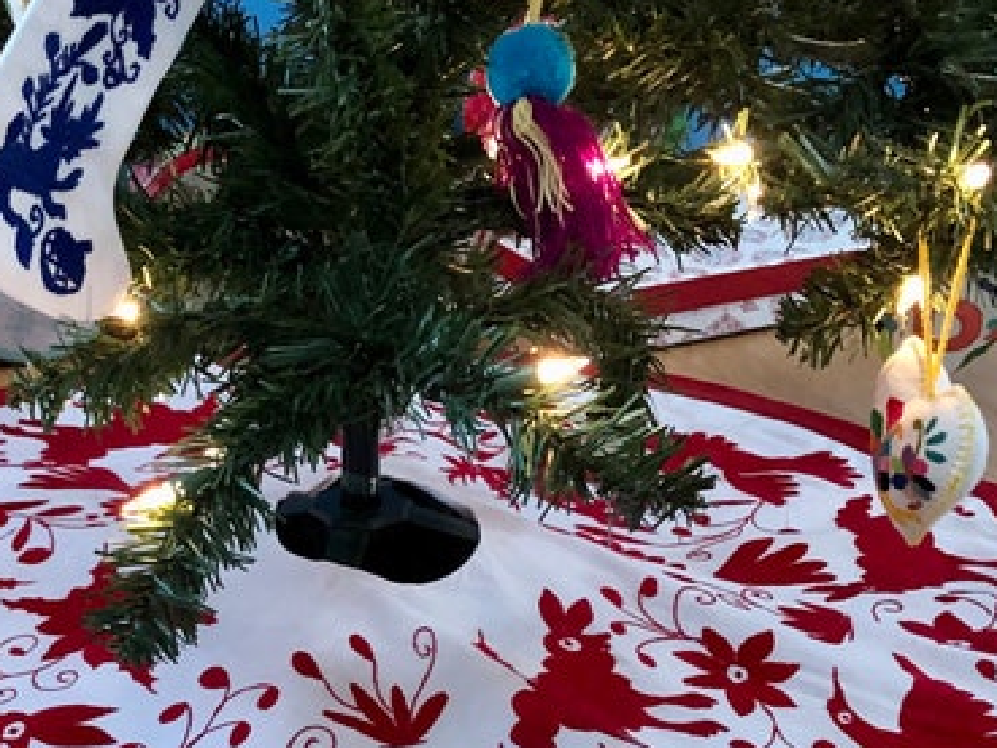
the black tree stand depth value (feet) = 6
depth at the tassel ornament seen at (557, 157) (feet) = 5
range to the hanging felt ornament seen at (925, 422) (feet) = 5
